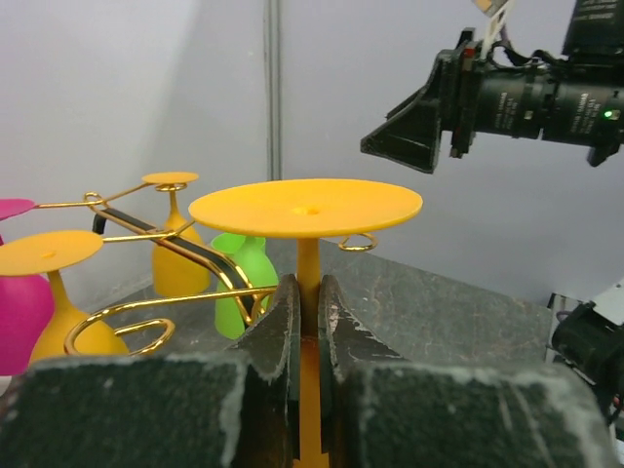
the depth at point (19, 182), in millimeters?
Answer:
547
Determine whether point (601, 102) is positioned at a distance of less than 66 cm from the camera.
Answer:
yes
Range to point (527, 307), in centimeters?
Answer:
74.6
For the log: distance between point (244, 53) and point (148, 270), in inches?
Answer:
20.9
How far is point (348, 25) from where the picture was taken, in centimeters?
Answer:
83.4
